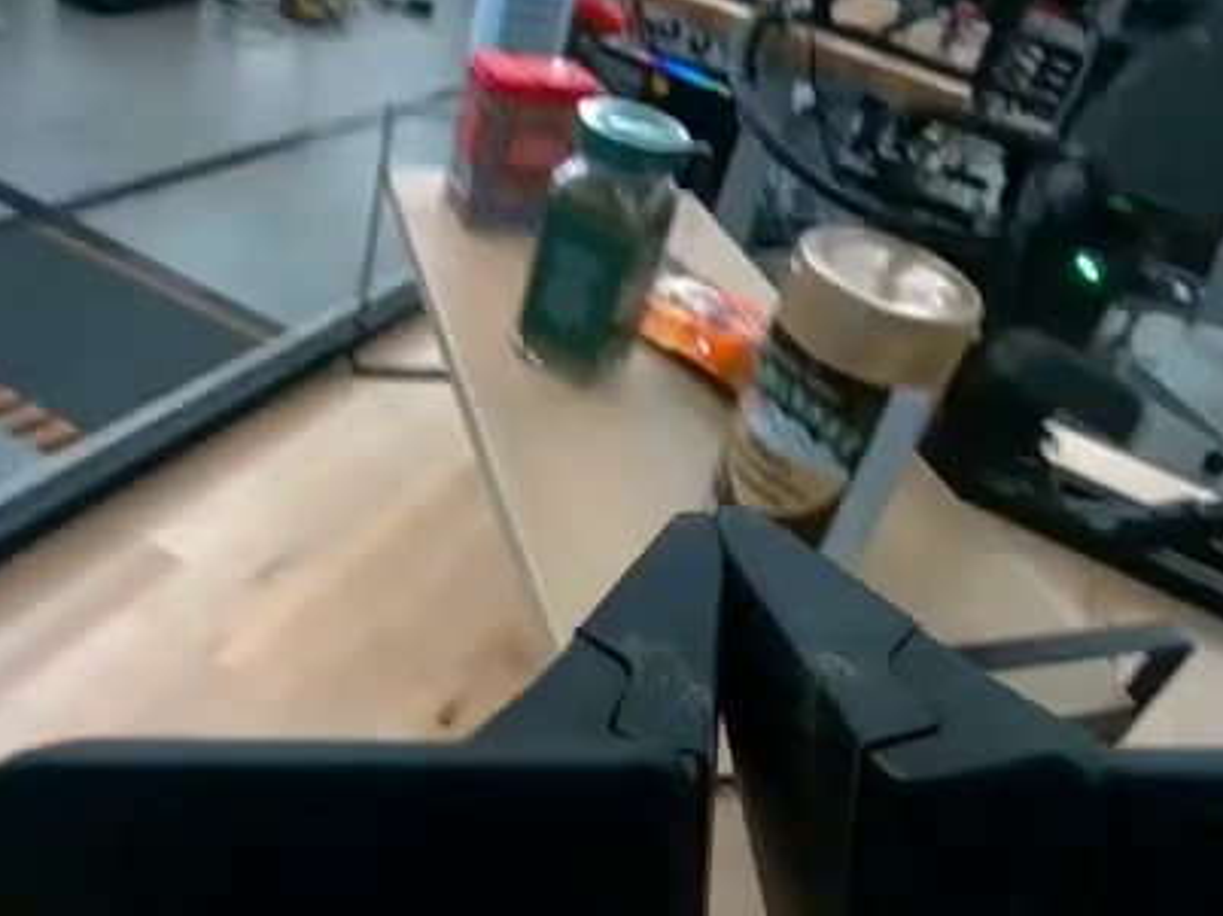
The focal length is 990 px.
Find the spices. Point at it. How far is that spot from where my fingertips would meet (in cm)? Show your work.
Where the fingertips would meet: at (718, 552), depth ≈ 11.0 cm
Spices: at (606, 232), depth ≈ 38.4 cm
Forward = object depth - fingertip depth = 38.4 - 11.0 = 27.4 cm
Right of the fingertips ≈ -1.8 cm
Down from the fingertips ≈ -7.6 cm
Straight-line distance = √(forward² + right² + down²) = √(27.4² + (-1.8)² + (-7.6)²) = 28.5 cm
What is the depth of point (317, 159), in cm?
282.7
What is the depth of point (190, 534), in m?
0.490
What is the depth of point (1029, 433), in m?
0.424
